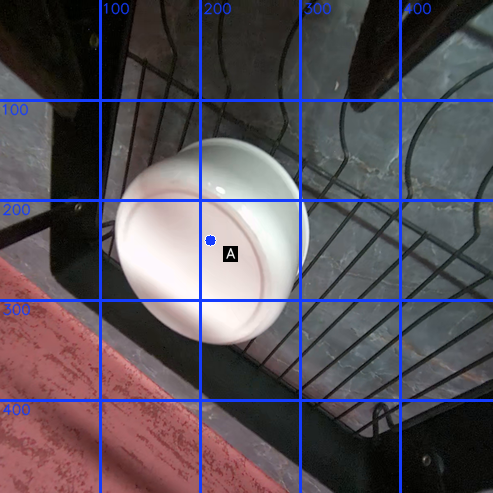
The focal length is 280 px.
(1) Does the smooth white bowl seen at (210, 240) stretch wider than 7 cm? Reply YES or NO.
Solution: YES
